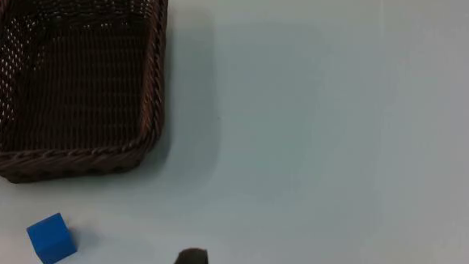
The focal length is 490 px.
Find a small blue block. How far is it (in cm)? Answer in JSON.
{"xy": [49, 234], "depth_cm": 40.9}
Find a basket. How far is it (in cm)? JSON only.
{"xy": [67, 60], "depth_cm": 59.1}
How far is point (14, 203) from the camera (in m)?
0.467
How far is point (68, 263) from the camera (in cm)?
42.5
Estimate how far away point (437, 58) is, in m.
0.588
